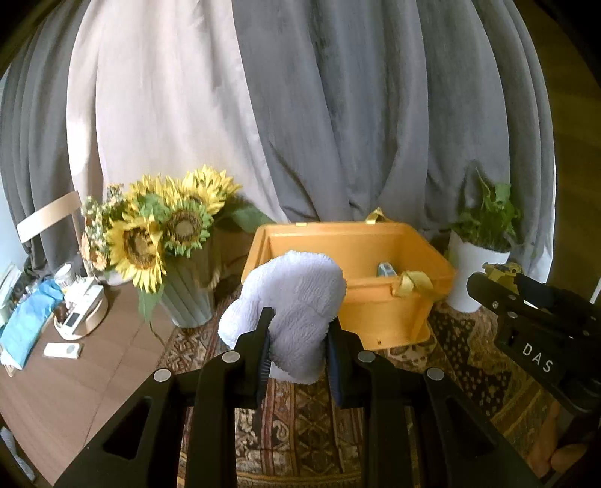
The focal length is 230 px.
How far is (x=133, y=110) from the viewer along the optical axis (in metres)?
0.304

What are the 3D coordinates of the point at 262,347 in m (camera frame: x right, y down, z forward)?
(-0.014, 0.035, 0.083)

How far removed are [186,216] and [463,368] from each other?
1.549 feet

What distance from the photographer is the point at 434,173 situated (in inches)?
17.33

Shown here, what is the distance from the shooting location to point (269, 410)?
0.833 feet

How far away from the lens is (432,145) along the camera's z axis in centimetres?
40.7

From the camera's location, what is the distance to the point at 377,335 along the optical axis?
1.090 feet

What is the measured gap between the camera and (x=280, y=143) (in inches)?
16.31

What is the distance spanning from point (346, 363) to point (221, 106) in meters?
0.433

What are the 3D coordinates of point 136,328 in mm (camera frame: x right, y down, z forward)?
(-332, 151, 373)

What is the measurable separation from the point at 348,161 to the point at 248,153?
19.4 centimetres

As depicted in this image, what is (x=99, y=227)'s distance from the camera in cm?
22.4

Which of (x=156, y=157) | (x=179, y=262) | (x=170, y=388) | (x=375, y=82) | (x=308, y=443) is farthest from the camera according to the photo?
(x=156, y=157)

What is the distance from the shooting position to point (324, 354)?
0.328 ft

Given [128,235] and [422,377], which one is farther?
[128,235]

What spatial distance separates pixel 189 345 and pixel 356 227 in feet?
1.223

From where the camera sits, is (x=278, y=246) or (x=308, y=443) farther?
(x=278, y=246)
